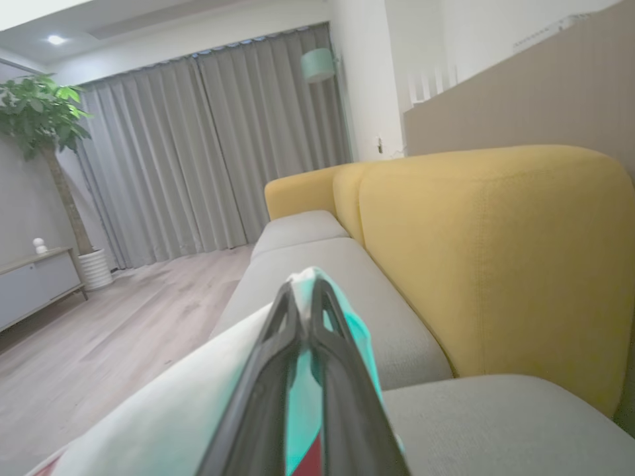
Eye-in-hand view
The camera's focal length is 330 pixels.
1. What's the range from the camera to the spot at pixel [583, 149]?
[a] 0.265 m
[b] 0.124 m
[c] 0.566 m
[c] 0.566 m
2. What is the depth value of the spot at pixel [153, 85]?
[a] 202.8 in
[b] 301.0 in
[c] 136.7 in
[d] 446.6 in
[c] 136.7 in
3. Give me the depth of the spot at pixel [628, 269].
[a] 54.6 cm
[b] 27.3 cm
[a] 54.6 cm
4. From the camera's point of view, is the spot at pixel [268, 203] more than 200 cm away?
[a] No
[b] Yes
[b] Yes
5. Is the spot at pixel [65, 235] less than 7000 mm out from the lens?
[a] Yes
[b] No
[a] Yes
